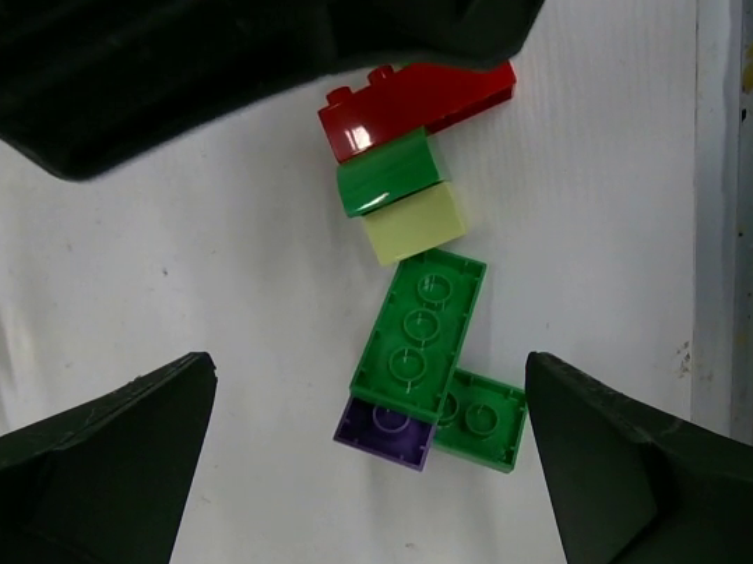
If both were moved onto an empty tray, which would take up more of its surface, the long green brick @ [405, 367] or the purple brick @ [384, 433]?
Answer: The long green brick.
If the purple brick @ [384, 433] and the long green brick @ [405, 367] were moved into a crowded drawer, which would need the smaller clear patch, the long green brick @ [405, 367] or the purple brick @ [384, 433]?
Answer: The purple brick.
